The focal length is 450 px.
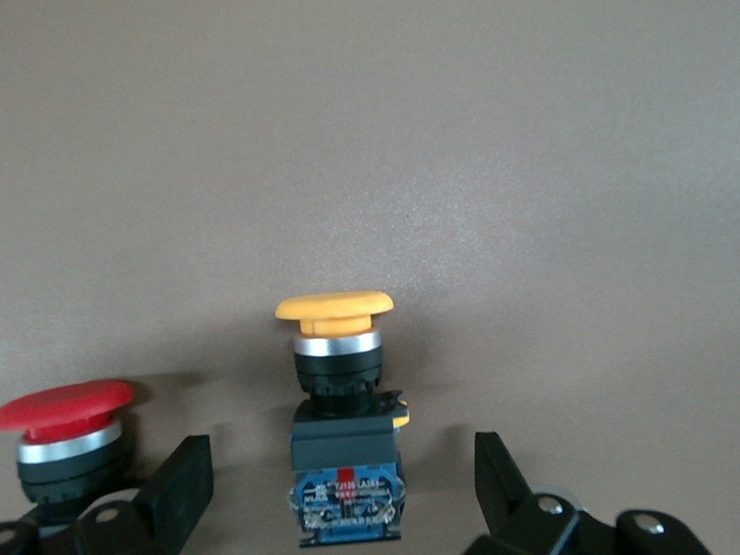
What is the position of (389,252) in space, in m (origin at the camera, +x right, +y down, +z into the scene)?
(0.006, -0.010, 0.170)

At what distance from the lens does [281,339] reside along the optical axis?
0.168 m

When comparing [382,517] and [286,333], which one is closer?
[382,517]

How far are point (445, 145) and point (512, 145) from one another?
0.026 m

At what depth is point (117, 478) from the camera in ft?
0.502

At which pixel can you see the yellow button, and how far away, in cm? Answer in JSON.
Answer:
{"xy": [339, 382], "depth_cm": 14.9}

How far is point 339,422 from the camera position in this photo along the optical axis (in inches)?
5.77

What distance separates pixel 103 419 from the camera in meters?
0.150

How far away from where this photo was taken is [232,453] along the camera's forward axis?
0.166 m

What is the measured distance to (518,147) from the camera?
6.78 inches

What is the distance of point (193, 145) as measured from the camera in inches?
6.68

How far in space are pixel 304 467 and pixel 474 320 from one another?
3.14 inches

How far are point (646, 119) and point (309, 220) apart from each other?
137 millimetres

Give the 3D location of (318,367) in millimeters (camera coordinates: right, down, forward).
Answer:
(-18, 29, 149)

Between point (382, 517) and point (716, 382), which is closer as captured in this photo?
point (382, 517)

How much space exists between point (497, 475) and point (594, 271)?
0.299ft

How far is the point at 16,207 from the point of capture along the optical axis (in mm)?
167
